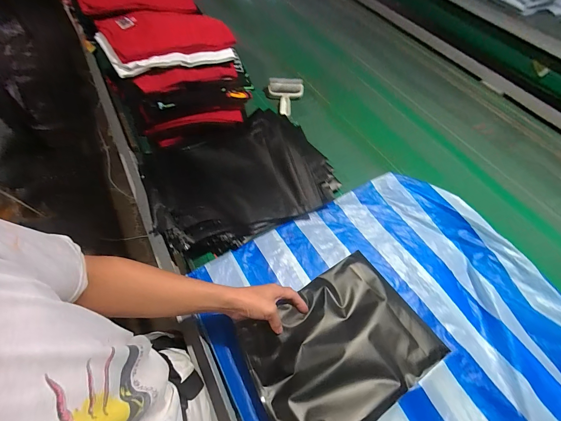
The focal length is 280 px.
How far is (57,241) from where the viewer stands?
34.2cm

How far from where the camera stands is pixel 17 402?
182mm

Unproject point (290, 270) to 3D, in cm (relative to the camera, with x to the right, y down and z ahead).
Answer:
(2.2, 13.5, 62.4)

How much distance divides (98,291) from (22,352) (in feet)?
0.700

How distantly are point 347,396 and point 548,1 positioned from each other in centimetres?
197.0

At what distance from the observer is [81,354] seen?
241 millimetres

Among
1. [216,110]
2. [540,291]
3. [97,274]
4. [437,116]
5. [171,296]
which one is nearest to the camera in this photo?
[97,274]

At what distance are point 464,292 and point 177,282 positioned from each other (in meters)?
0.588

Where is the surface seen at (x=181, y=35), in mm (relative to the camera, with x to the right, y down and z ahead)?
(-220, -390, 621)

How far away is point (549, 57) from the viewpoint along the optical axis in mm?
1332

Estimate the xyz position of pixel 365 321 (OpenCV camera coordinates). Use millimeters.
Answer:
(166, 218, 544)

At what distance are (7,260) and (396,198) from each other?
71.1cm

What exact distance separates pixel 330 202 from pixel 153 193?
0.430m

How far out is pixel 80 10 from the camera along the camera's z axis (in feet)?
2.125

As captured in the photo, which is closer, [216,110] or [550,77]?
[216,110]

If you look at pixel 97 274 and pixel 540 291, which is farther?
pixel 540 291

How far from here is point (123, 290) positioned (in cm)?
40.9

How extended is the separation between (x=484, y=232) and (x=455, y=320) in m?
0.221

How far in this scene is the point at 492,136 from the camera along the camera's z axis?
872 mm

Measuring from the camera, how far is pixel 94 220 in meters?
1.811

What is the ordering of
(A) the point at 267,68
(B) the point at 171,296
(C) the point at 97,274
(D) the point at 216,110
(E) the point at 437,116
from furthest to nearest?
(A) the point at 267,68
(E) the point at 437,116
(D) the point at 216,110
(B) the point at 171,296
(C) the point at 97,274

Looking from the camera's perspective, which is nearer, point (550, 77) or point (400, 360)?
point (400, 360)

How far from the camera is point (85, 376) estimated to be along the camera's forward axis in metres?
0.240
